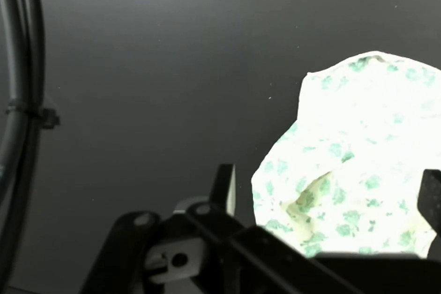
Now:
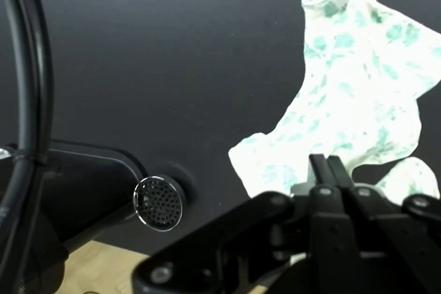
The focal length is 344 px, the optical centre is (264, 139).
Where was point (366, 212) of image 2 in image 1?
on the gripper
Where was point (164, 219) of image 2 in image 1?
out of view
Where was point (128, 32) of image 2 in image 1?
[97, 166]
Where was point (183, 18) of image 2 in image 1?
[174, 158]
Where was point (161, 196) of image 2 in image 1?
out of view
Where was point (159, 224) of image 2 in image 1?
out of view
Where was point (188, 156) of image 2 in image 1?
out of view
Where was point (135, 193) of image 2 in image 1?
out of view
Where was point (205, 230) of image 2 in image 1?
on the gripper
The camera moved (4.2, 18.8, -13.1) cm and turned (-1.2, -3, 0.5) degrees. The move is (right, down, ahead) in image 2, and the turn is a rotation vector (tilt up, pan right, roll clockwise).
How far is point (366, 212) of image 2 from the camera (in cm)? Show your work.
Same point in image 1: it moves with the camera, so can't triangulate
Depth by eye ≈ 11.4 cm
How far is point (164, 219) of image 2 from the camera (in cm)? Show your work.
Same point in image 1: out of view, so can't triangulate
Depth by eye ≈ 54.6 cm
